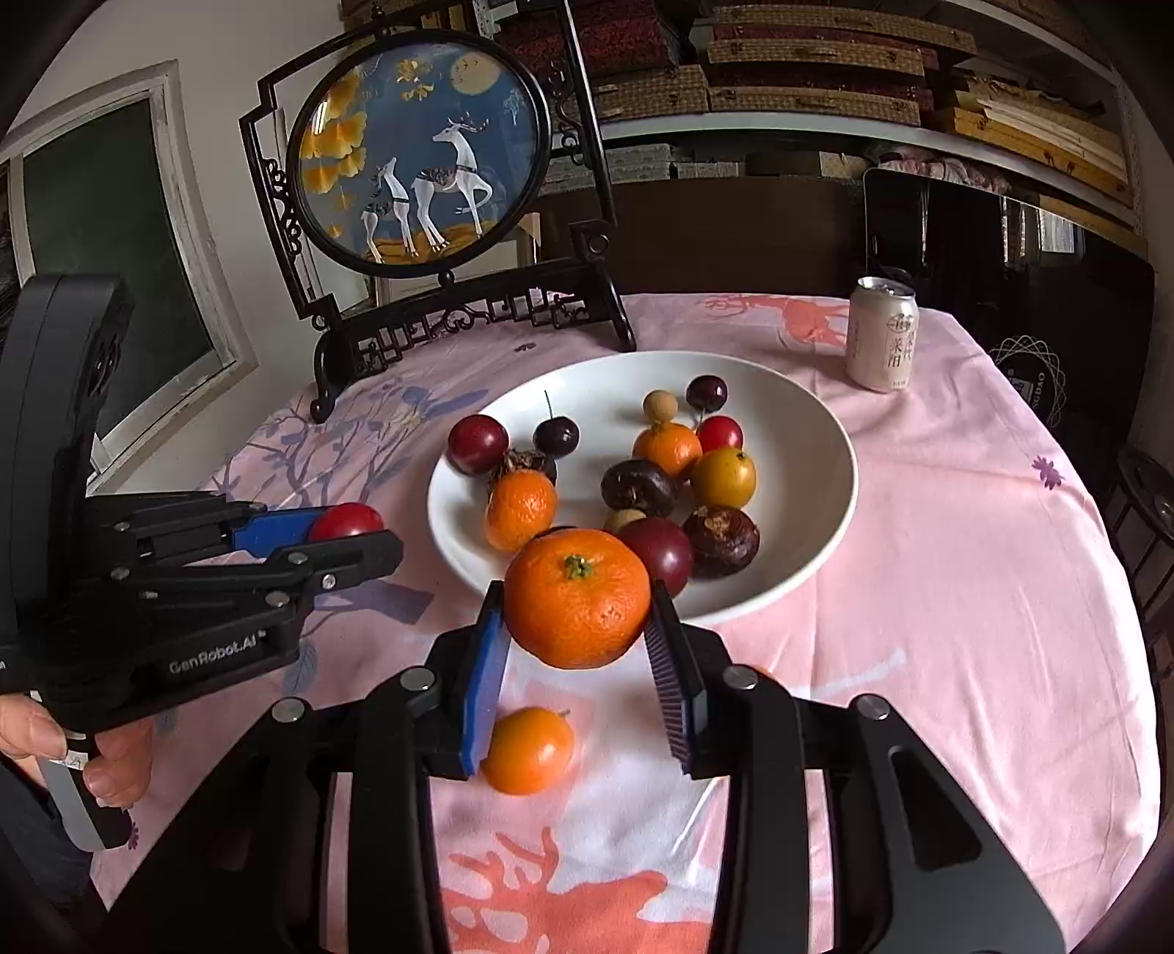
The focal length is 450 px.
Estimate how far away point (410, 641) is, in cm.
22.1
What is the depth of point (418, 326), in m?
0.511
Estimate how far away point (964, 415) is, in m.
0.270
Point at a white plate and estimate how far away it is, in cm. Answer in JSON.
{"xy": [805, 459], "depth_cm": 25.5}
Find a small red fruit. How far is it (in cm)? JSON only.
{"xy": [348, 518], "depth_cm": 15.9}
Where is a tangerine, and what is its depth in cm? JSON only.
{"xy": [577, 588], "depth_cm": 10.1}
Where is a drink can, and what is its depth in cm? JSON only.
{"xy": [882, 312], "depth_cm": 28.5}
